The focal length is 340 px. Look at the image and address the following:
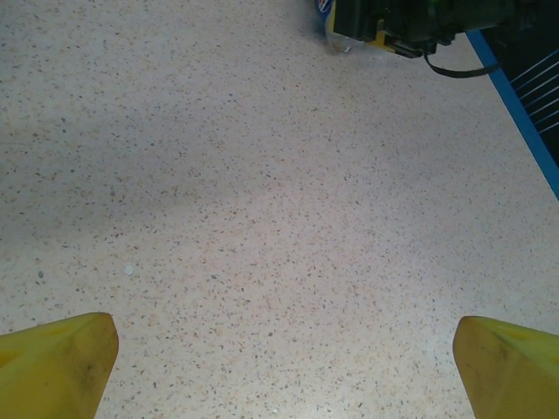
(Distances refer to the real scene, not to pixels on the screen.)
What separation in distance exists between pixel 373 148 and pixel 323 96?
0.093 meters

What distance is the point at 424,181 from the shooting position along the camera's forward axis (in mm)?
454

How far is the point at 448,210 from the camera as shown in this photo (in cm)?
45.2

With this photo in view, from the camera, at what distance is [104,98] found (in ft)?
1.085

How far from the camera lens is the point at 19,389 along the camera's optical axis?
0.062 metres

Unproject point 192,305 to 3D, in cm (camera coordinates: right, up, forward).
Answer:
(-7.6, -8.5, 29.6)

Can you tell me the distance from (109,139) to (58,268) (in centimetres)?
12.5

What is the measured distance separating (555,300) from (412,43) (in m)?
0.402

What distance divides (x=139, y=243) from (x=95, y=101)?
0.485 feet

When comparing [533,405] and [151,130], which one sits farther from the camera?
[151,130]

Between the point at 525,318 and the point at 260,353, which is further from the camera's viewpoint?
the point at 525,318

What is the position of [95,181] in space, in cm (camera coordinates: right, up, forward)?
(-16.4, 2.5, 30.2)

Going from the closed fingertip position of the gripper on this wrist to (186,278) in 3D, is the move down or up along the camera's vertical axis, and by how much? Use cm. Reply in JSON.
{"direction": "down", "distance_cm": 2.8}

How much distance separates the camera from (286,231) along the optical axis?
0.354 meters

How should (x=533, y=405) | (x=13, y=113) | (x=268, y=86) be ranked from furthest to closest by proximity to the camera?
(x=268, y=86)
(x=13, y=113)
(x=533, y=405)

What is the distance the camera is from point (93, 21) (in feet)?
1.165

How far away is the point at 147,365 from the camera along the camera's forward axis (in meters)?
0.269

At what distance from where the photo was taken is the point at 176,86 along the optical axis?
0.365 metres

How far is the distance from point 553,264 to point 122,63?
0.626m

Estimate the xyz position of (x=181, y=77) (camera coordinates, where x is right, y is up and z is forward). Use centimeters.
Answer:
(-10.8, 14.5, 37.1)

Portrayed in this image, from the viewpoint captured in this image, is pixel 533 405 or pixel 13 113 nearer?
pixel 533 405

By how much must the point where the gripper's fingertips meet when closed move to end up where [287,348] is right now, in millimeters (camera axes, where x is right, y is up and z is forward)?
(6, -95, 220)

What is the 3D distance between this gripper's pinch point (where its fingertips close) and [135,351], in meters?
0.225

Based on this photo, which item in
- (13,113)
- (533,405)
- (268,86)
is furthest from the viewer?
(268,86)

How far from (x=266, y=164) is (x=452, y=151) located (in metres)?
0.297

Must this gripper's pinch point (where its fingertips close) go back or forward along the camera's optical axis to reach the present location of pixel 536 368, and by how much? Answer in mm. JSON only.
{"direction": "back", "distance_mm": 29}

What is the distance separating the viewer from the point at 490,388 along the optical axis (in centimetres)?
7.8
